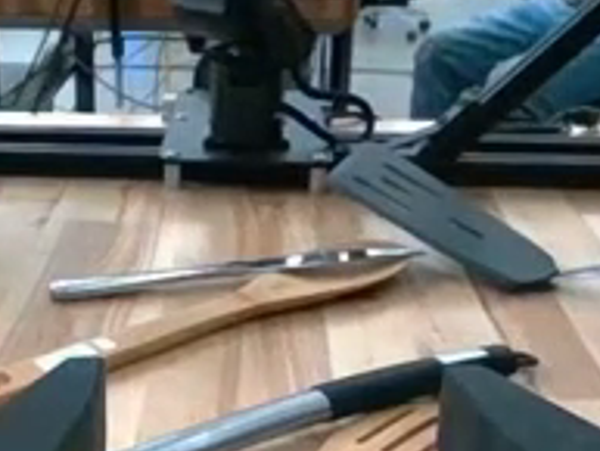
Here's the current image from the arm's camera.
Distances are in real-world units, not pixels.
| line length pixel (200, 138) to pixel (175, 275) | 9.3in. |
| distance from camera to pixel (175, 275) | 23.3in. |
| pixel (122, 197) depth value | 29.3in. |
| pixel (287, 449) ↔ pixel (582, 256) distance | 12.7in. |
